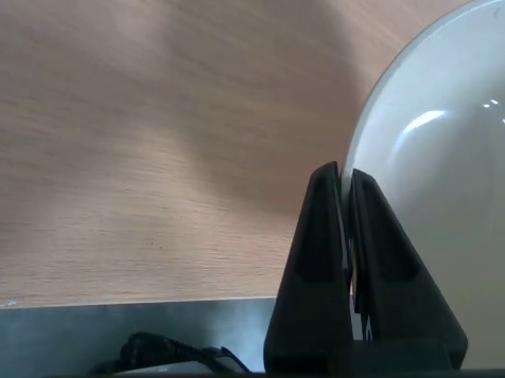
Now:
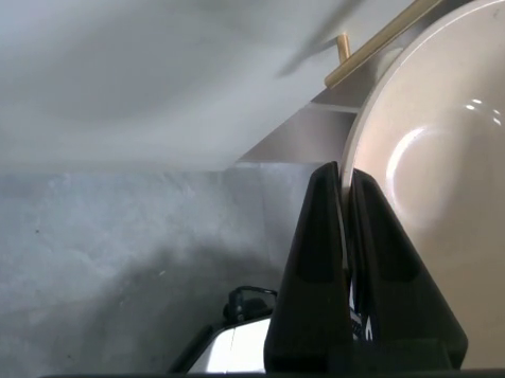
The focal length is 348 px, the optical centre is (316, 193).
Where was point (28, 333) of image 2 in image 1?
out of view
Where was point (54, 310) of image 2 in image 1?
out of view
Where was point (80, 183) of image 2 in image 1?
hidden
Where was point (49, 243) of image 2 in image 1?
out of view
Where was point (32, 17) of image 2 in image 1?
out of view
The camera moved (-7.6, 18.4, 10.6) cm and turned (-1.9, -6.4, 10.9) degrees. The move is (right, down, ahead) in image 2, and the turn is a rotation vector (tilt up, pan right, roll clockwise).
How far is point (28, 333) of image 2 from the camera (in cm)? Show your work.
In image 1: out of view, so can't triangulate
Estimated depth: about 56.1 cm
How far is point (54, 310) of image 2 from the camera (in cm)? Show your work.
In image 1: out of view, so can't triangulate
Estimated depth: about 58.0 cm
